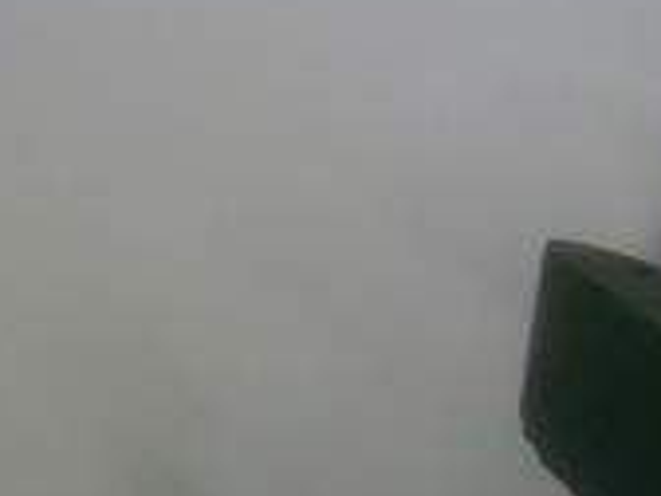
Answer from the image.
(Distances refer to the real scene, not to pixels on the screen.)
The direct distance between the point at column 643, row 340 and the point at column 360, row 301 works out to 11.4 centimetres.
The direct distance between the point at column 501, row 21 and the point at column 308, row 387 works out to 14.9 centimetres.
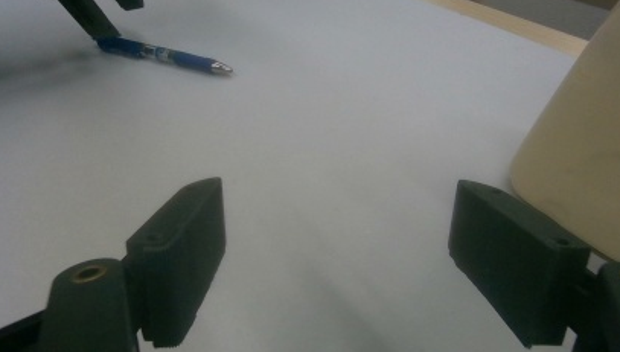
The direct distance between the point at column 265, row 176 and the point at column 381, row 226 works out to 7.6 centimetres.
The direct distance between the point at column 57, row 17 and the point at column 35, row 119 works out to 17.3 centimetres.
